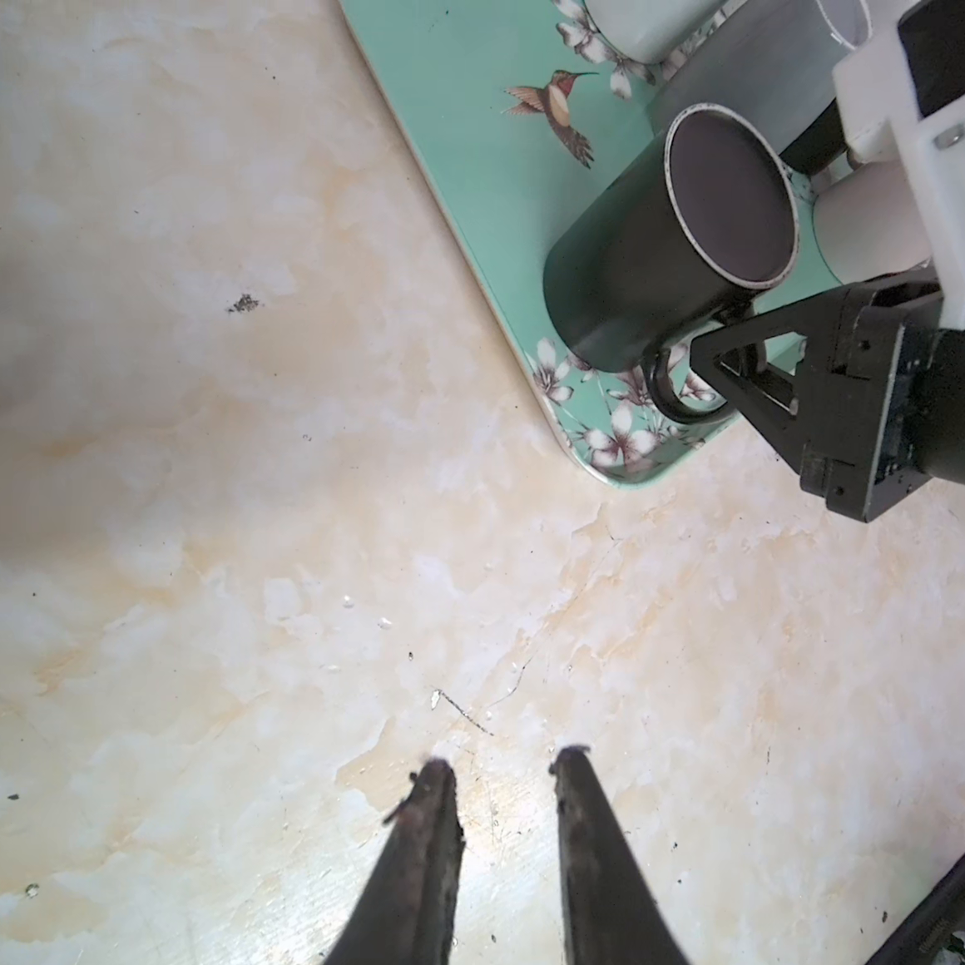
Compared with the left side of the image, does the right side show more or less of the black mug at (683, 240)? more
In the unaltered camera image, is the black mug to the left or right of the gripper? right
